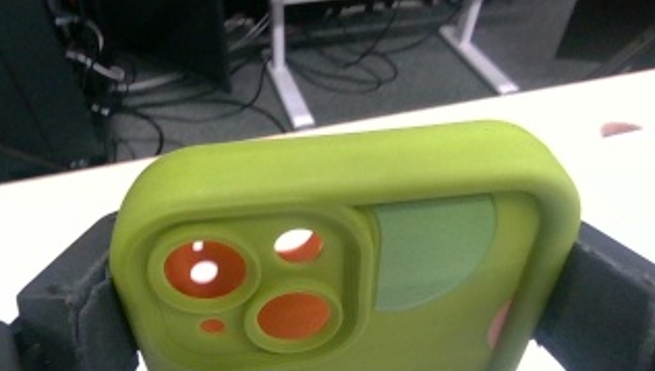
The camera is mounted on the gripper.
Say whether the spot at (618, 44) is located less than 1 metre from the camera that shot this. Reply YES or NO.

NO

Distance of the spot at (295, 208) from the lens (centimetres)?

about 6.5 centimetres

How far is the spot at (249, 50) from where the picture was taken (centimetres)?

about 173.1 centimetres

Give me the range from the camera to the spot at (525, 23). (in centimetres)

about 199.4 centimetres

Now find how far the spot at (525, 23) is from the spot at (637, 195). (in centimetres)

about 190.9 centimetres

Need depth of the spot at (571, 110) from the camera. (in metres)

about 0.436 metres

